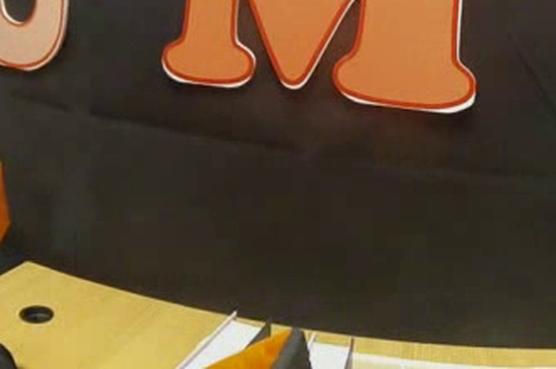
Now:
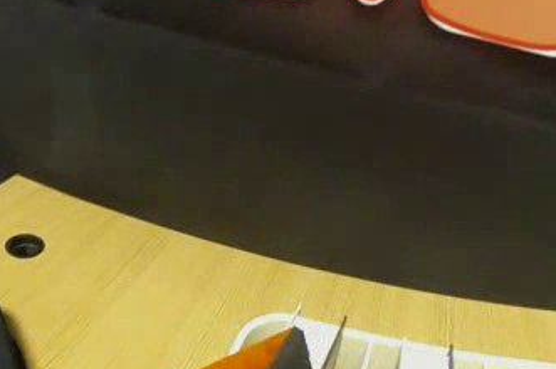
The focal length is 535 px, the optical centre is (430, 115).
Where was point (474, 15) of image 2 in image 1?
[377, 87]
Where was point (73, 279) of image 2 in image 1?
[78, 338]
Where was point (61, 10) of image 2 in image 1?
[54, 113]
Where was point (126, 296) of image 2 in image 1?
[125, 353]
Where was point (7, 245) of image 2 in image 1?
[20, 314]
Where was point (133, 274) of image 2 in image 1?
[131, 336]
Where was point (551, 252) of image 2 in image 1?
[496, 289]
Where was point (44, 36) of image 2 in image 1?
[41, 134]
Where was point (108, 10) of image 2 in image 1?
[92, 110]
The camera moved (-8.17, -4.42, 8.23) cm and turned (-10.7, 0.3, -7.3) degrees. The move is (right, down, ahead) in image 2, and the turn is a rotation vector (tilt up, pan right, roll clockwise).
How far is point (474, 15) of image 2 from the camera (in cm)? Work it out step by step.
Match in image 1: (377, 87)
Lens distortion: too large to triangulate
Depth by eye ≈ 44.3 cm
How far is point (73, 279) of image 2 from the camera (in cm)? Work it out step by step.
Match in image 1: (78, 338)
Lens distortion: too large to triangulate
Depth by eye ≈ 49.4 cm
